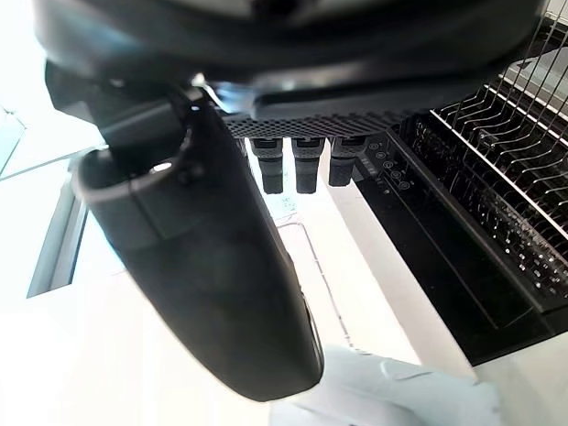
Comparing the spot at x=282, y=385 and the spot at x=82, y=180, the smaller distance from the camera belongs to the spot at x=82, y=180.
The spot at x=215, y=334 sits 2.6in from the camera.
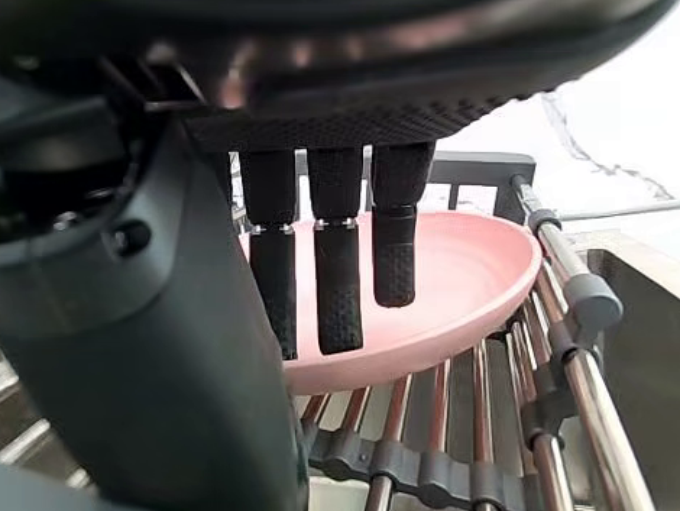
Comparing the spot at x=604, y=296 and the spot at x=180, y=466, the smaller distance from the camera belongs to the spot at x=180, y=466.
The spot at x=627, y=217 sits 16.7in from the camera.
